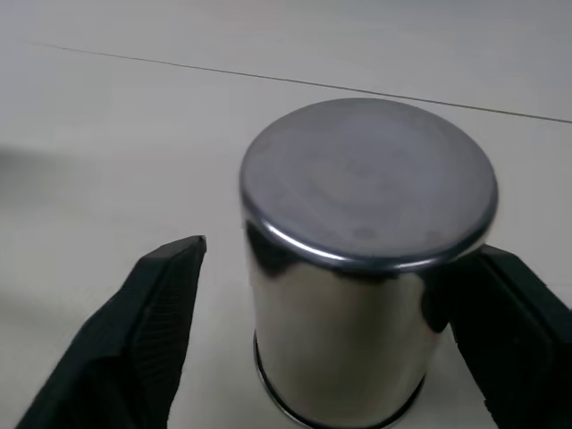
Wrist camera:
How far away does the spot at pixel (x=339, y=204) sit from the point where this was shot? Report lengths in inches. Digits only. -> 2.8
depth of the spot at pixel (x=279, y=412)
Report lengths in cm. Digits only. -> 10.7
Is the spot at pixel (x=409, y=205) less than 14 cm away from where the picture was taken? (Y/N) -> Y
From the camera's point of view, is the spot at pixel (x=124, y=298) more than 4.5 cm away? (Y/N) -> Y
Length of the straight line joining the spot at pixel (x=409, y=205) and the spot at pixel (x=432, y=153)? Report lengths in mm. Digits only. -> 18
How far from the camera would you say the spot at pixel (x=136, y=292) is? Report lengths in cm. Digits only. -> 6.6
